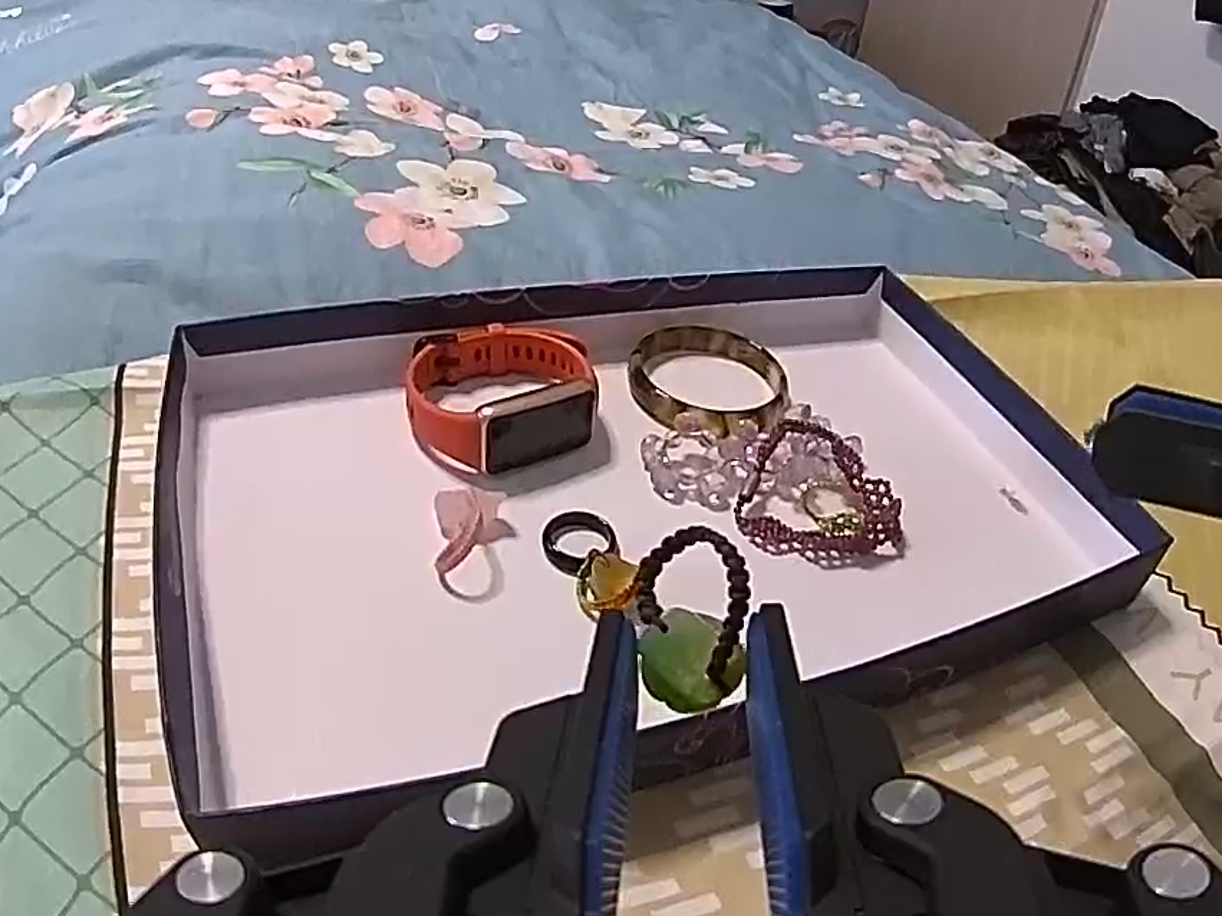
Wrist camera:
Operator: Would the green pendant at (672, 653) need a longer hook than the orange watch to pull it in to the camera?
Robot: No.
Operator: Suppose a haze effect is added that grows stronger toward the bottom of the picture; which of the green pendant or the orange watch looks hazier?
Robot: The green pendant.
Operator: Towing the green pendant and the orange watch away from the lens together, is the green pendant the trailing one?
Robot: Yes.
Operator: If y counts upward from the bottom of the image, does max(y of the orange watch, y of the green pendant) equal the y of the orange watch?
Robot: Yes.
